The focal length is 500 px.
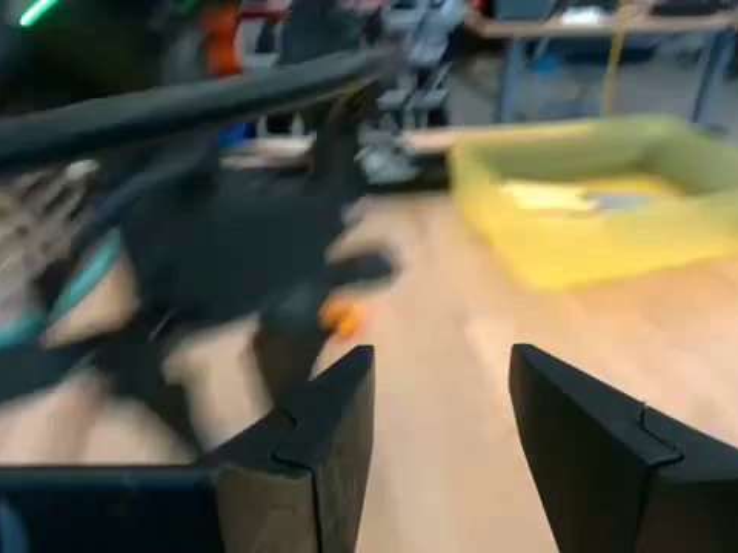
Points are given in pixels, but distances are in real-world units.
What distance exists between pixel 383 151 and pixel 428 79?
163.3cm

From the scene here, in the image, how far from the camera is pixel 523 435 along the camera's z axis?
95mm

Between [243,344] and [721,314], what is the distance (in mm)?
344

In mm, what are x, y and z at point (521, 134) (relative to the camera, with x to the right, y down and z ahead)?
(156, -145, 500)

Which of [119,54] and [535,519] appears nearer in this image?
[119,54]

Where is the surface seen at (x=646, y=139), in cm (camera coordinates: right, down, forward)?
(30.1, -14.9, 52.2)

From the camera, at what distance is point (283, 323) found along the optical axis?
23.0 centimetres

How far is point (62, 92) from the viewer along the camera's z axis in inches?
5.88

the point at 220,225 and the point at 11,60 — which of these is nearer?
the point at 11,60

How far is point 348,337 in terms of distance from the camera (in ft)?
1.120

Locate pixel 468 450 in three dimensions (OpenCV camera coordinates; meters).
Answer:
(0.054, 0.094, 0.265)

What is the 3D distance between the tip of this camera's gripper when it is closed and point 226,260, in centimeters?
10.1

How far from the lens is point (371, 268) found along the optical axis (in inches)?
9.33

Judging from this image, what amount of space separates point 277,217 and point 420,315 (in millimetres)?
202

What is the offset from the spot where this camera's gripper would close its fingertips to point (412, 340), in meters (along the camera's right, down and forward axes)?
(0.014, 0.024, 0.230)

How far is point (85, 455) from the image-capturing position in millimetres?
269

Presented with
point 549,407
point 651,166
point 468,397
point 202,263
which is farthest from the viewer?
point 651,166

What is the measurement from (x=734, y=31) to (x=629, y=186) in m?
2.537

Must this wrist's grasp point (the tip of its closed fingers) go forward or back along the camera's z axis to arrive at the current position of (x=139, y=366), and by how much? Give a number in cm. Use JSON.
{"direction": "forward", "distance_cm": 7.3}

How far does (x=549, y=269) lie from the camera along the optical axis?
1.218 feet

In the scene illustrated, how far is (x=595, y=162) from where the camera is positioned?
20.63 inches

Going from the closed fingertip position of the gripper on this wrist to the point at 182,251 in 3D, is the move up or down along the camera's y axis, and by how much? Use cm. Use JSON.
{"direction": "up", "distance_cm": 2.8}

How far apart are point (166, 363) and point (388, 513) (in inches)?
5.04

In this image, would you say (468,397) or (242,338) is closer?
(468,397)

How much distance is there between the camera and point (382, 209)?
0.491 m

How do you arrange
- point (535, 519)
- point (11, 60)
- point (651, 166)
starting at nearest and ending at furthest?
point (11, 60), point (535, 519), point (651, 166)

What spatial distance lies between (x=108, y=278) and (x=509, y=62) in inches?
88.15
